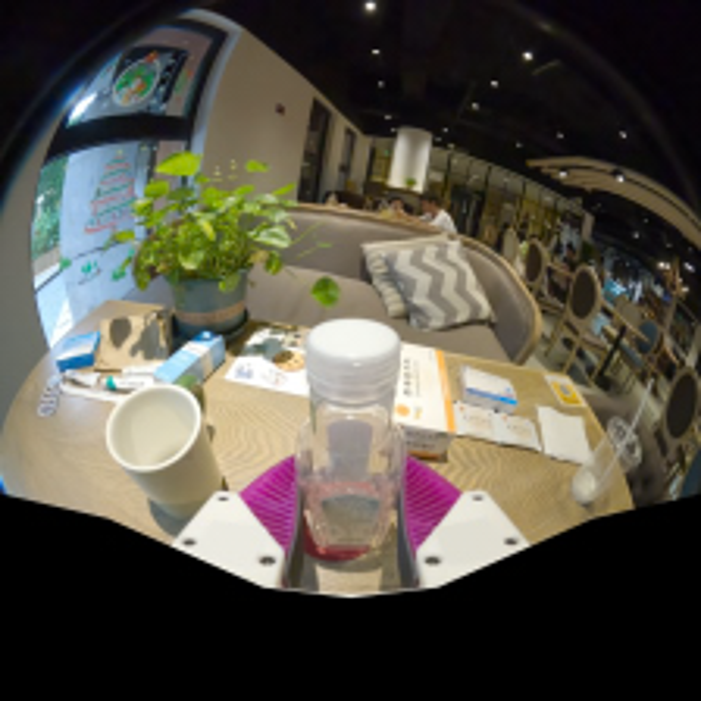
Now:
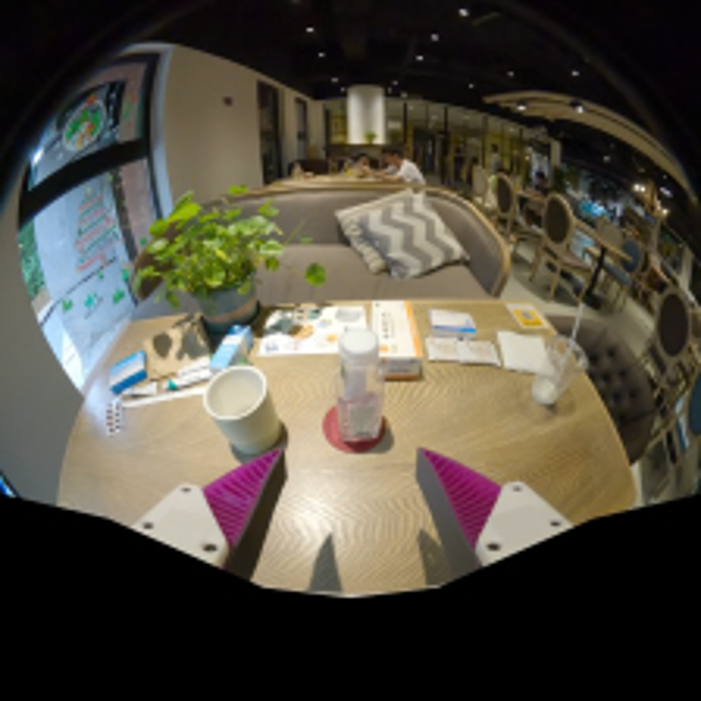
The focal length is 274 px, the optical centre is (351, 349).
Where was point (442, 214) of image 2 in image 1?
[475, 267]
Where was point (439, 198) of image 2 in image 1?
[474, 251]
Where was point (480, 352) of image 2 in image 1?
[518, 431]
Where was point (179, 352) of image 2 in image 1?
[135, 346]
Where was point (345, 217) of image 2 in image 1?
[372, 251]
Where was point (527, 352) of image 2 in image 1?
[568, 435]
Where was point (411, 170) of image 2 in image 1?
[445, 221]
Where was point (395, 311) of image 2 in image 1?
[423, 360]
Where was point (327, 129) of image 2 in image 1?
[369, 168]
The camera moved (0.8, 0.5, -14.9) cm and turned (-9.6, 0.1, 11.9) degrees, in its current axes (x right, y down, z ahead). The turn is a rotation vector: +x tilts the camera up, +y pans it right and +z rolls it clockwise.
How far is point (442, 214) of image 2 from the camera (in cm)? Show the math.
Match in image 1: (475, 267)
Lens distortion: too large to triangulate
Estimated depth ≈ 122.3 cm
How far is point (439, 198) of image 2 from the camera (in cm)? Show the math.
Match in image 1: (474, 251)
Lens distortion: too large to triangulate
Estimated depth ≈ 123.6 cm
